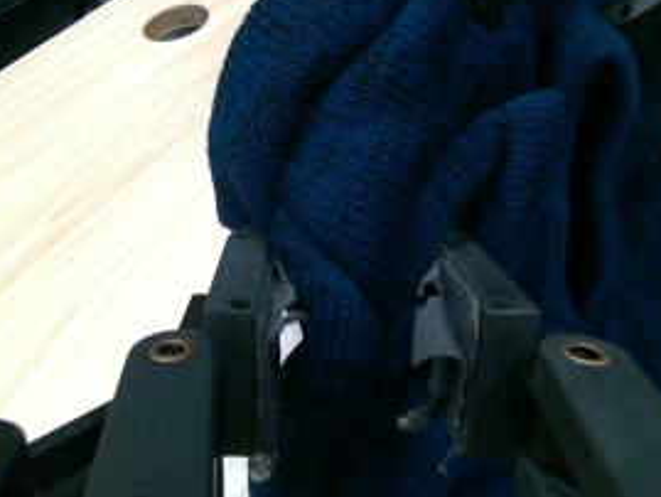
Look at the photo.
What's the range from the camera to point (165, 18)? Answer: 15.7 inches
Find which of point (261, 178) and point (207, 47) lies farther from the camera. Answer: point (207, 47)
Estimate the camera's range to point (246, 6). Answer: 15.4 inches
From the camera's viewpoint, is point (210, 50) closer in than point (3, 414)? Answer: no
